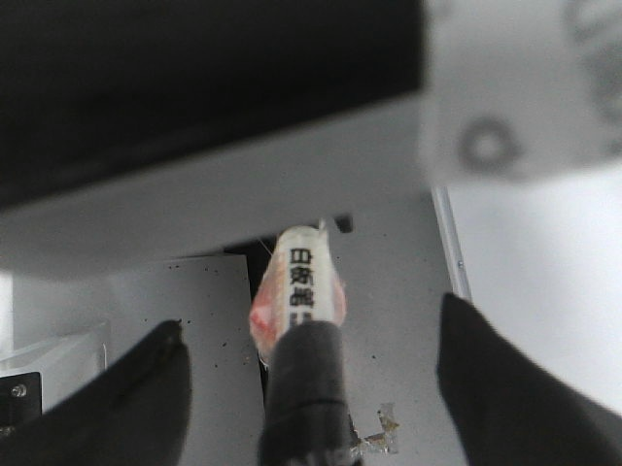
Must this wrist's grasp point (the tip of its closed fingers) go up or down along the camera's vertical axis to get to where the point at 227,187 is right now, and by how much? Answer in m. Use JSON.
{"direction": "up", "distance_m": 0.041}

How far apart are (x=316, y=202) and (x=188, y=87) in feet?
0.275

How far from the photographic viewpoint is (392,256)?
1.087 m

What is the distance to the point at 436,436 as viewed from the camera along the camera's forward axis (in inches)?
40.01

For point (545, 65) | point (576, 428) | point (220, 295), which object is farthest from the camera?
point (220, 295)

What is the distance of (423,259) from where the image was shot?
1.077 metres

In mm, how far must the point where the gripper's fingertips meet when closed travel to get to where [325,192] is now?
67

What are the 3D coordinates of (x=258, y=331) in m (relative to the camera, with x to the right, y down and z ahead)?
(-0.016, 0.030, 0.131)

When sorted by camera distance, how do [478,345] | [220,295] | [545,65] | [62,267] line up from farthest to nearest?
[220,295], [545,65], [62,267], [478,345]

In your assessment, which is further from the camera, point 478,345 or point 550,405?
point 478,345

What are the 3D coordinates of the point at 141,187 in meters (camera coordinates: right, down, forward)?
(-0.049, -0.010, 0.135)

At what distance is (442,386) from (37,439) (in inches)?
3.92

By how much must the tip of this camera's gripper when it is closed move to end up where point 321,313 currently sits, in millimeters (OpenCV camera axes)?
(1, -9, 2)

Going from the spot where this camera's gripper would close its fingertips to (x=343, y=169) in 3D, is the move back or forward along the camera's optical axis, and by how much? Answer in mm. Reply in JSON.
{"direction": "forward", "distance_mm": 55}

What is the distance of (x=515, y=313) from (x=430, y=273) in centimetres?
75.9

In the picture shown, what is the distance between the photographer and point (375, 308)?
106.8 centimetres

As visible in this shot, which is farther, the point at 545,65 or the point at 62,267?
the point at 545,65

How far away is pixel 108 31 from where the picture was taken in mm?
83

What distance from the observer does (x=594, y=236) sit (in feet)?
0.891

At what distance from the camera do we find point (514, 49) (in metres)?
0.311

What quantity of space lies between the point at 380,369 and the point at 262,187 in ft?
3.267

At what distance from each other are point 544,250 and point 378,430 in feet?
2.795

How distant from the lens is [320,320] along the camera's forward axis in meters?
0.116

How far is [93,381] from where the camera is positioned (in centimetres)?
8.7

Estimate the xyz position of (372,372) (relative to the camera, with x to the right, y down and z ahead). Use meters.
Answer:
(0.128, 0.329, 1.050)

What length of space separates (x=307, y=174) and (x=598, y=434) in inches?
3.41

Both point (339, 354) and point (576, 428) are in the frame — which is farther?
point (339, 354)
